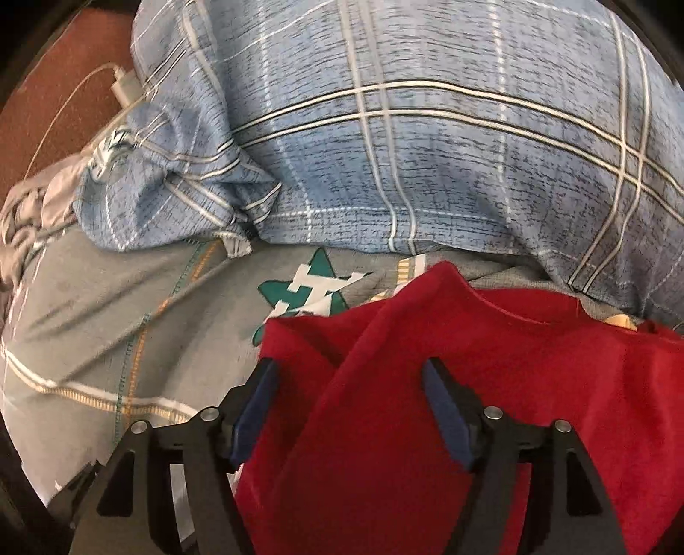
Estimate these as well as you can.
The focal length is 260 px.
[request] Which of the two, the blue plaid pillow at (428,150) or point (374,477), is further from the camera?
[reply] the blue plaid pillow at (428,150)
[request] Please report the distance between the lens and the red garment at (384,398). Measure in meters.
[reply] about 0.106 meters
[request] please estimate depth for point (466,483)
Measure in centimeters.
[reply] about 7.8 centimeters
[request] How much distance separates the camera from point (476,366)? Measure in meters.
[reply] about 0.109 meters
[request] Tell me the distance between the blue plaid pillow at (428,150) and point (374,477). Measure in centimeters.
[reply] about 15.6 centimeters
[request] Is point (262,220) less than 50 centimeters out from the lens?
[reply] yes
